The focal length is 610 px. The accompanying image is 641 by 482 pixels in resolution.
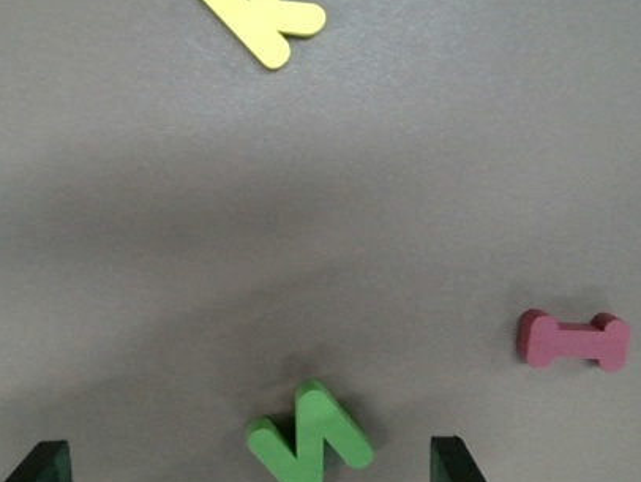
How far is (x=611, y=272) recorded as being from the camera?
7.70 inches

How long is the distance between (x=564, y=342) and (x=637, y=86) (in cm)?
8.0

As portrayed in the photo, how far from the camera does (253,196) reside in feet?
0.593

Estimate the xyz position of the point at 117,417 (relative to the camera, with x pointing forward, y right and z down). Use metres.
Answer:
(0.190, -0.064, 0.056)

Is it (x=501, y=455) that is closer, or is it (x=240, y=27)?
(x=240, y=27)

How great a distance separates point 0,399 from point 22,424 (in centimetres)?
1.1

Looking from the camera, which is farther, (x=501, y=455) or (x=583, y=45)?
(x=501, y=455)

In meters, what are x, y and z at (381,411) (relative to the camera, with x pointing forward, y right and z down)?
(0.198, 0.019, 0.054)

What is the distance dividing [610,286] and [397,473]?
0.091m

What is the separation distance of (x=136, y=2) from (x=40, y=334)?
0.336 ft

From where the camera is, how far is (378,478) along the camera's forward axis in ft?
0.664

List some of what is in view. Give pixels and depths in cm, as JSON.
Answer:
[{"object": "pink letter", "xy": [572, 342], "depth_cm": 19.1}, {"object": "green letter", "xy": [311, 441], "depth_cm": 19.0}]

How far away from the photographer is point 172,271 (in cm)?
18.3

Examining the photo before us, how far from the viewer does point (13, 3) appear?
6.47 inches

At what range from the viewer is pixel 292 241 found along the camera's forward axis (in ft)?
0.604

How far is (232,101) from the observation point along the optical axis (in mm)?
175

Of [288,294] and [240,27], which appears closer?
[240,27]

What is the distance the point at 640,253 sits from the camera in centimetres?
19.5
